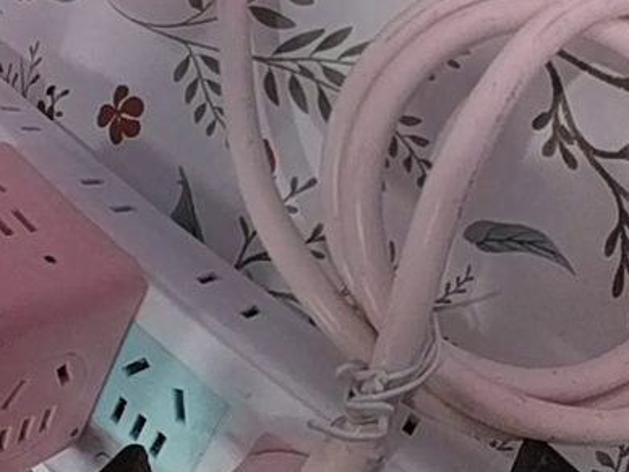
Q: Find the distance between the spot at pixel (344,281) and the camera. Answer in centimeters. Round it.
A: ~11 cm
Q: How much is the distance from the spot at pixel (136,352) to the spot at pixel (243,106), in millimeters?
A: ~59 mm
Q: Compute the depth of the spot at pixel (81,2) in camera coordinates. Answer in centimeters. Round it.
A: ~15 cm
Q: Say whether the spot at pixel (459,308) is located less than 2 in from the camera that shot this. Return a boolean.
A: False
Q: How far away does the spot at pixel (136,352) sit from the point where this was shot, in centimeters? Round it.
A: ~12 cm
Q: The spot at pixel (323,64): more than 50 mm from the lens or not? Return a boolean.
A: True
